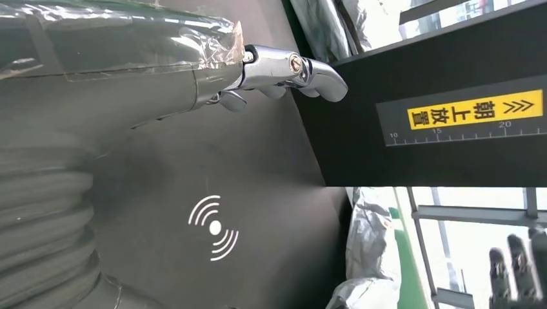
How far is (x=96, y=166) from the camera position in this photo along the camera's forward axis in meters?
0.141

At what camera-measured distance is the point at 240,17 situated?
221 millimetres
